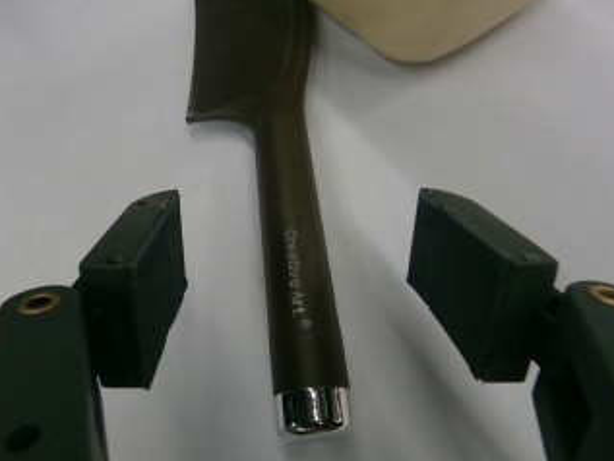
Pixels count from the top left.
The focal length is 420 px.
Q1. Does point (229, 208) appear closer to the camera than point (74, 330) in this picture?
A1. no

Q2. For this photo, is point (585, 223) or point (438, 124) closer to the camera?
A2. point (585, 223)

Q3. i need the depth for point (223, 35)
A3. about 177 mm

